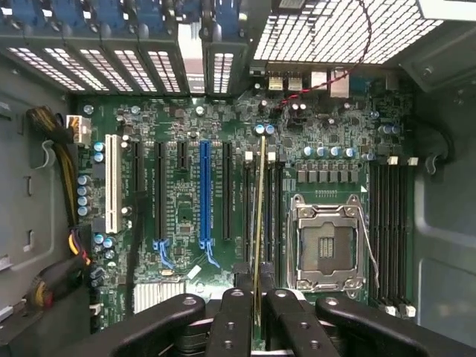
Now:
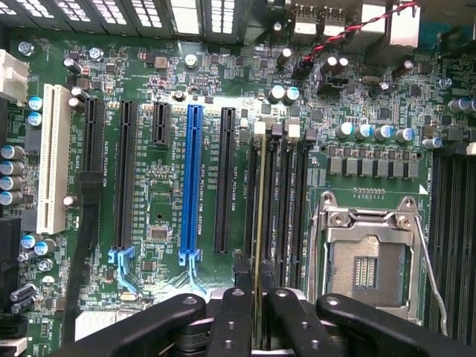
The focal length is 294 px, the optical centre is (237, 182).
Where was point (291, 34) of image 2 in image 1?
[266, 89]
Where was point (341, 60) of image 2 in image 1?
[301, 105]
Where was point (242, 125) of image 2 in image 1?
[237, 152]
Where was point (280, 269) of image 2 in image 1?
[267, 249]
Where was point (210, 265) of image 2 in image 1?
[221, 248]
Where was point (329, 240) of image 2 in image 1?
[300, 227]
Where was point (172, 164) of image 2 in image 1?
[191, 182]
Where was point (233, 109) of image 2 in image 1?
[231, 143]
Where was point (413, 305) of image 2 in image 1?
[360, 268]
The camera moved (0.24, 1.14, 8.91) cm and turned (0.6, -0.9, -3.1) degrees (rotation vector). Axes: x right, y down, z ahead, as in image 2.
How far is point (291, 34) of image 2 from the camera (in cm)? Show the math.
In image 1: (266, 89)
Lens distortion: small
Corrected for the turn = (266, 89) rotated by (-0.6, 0.9, 3.1) degrees = (275, 94)
Disparity in y = 94 − 34 = 60 px
Pixels from centre = 94 − 182 = -88 px
Depth = (focal length × move down − pixels from centre × move ahead) ÷ disparity = (294 × 1.14 − (-88) × 8.91) ÷ 60 = (335.16 − (-784.08)) ÷ 60 = 1119.24 ÷ 60 = 18.7 cm
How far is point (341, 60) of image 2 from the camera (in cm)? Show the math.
In image 1: (301, 105)
Lens distortion: small
Corrected for the turn = (301, 105) rotated by (-0.6, 0.9, 3.1) degrees = (310, 112)
Disparity in y = 112 − 60 = 52 px
Pixels from centre = 112 − 182 = -70 px
Depth = (focal length × move down − pixels from centre × move ahead) ÷ disparity = (294 × 1.14 − (-70) × 8.91) ÷ 52 = (335.16 − (-623.7)) ÷ 52 = 958.86 ÷ 52 = 18.4 cm
